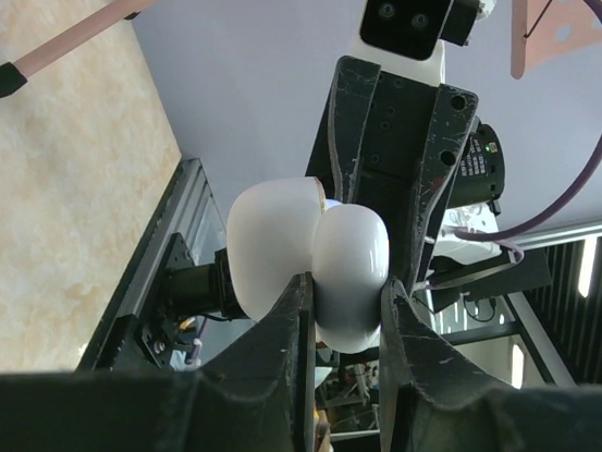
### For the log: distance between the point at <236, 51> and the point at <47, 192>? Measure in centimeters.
approximately 41.7 cm

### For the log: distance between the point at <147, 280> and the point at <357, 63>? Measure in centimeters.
approximately 41.1 cm

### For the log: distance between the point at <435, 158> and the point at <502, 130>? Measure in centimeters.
approximately 66.6 cm

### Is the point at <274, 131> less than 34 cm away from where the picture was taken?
no

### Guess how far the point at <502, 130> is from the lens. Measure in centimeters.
approximately 79.8 cm

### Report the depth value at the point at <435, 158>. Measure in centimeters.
approximately 21.6 cm

